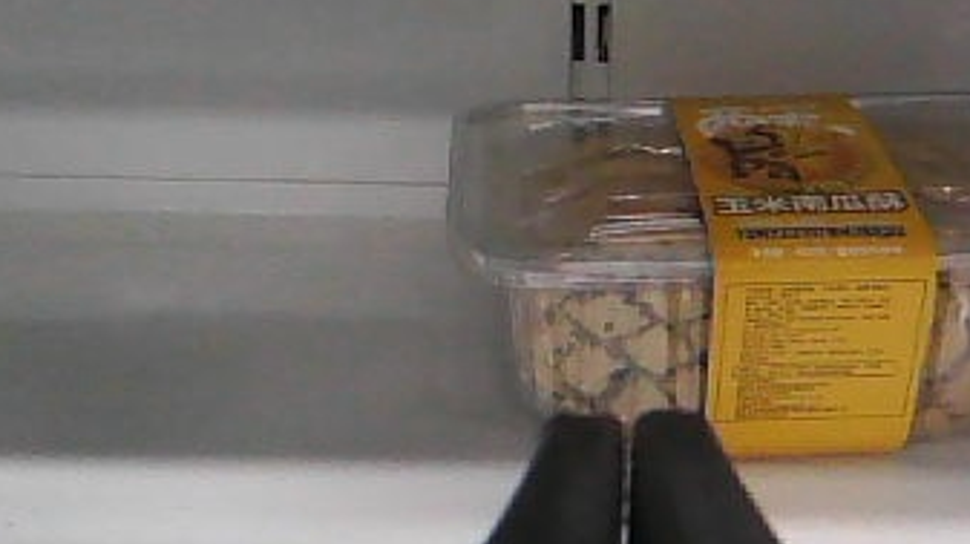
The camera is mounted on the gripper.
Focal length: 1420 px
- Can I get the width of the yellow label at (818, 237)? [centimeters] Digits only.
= 7.2
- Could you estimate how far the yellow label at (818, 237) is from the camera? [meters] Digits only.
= 0.463
